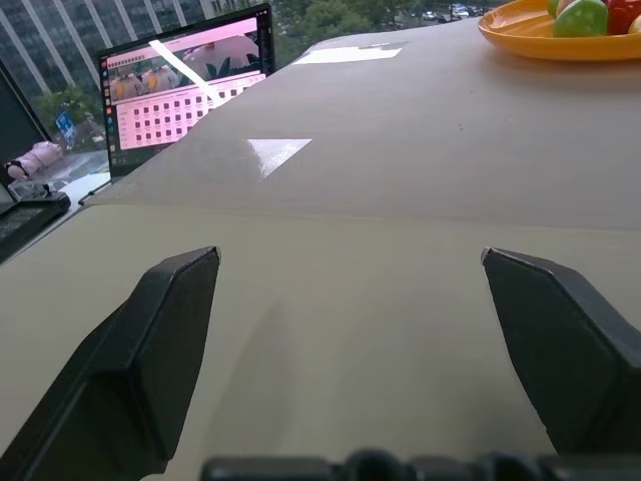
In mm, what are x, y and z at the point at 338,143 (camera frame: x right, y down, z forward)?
(12, -65, 261)

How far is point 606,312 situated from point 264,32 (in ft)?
2.278

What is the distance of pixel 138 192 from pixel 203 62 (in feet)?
1.743

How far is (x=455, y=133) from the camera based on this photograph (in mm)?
238

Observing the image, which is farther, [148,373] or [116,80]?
[116,80]

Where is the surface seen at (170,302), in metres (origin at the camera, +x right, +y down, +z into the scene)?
(-0.027, 0.011, 0.071)

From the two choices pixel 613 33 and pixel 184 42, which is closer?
pixel 613 33

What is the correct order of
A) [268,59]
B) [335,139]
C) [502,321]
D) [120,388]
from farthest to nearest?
[268,59] > [335,139] > [502,321] > [120,388]

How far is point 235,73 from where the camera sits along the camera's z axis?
676 mm

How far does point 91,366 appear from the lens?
59 millimetres

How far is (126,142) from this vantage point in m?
0.792

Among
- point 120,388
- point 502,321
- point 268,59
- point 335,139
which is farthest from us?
point 268,59

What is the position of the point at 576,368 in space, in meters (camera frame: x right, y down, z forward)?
(0.044, 0.022, 0.066)

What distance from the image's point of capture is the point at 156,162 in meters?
0.308

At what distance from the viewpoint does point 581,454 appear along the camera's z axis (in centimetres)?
6.5

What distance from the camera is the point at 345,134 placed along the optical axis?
0.893ft

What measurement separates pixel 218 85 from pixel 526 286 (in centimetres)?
70.8

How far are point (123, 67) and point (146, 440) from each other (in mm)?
888

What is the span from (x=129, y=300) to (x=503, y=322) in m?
0.081

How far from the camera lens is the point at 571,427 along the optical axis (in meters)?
0.068

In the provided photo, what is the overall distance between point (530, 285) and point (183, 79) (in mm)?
770

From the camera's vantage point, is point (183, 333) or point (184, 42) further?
point (184, 42)

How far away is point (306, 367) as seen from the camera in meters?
0.117
